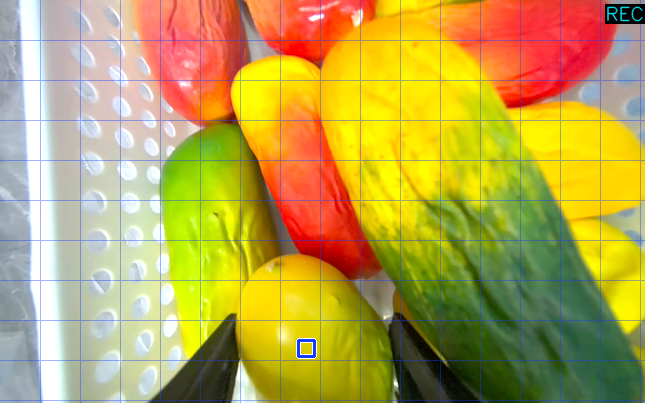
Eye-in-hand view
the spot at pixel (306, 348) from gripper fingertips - 1.1in.
